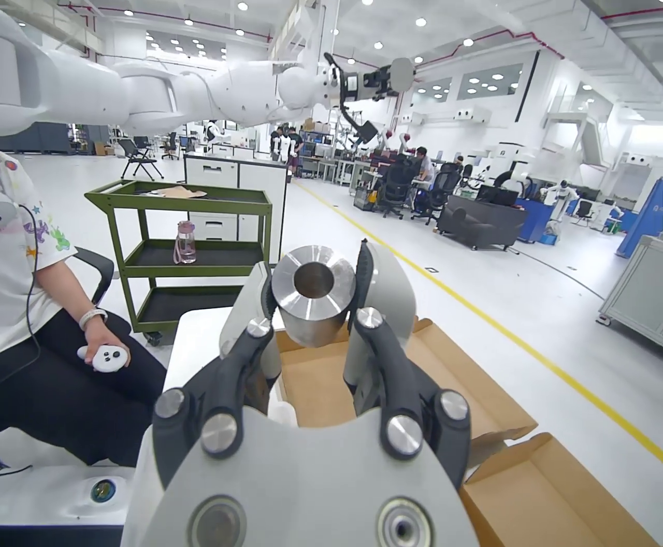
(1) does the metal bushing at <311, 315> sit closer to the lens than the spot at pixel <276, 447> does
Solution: no
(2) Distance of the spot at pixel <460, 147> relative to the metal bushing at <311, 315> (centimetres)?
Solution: 660
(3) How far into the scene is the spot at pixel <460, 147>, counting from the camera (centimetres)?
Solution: 533
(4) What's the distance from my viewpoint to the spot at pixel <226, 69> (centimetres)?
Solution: 46
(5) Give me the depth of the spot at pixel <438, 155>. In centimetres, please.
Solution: 563
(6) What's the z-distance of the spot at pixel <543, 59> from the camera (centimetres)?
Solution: 391
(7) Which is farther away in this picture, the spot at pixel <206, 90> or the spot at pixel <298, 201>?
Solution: spot at pixel <298, 201>
